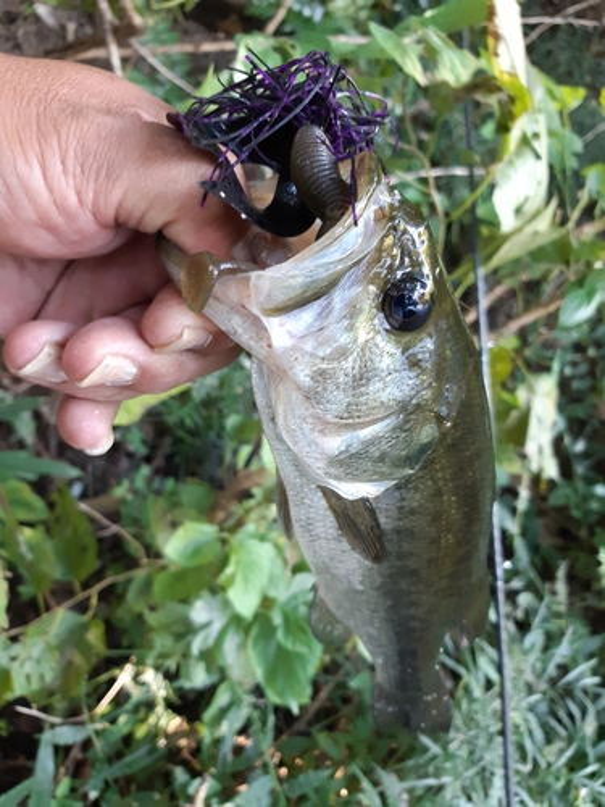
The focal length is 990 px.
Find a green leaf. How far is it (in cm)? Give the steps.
Location: (71, 538)
Endpoints: (62, 486), (81, 581)
Size in the image = √((81 − 62)² + (581 − 486)²) = 97 px
Actual size ≈ 4.2 cm
Depth = focal length × actual size ÷ size in the image = 990 × 4.2 ÷ 97 = 42.9 cm
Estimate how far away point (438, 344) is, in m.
0.256
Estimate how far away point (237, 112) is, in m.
0.233
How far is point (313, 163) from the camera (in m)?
0.220
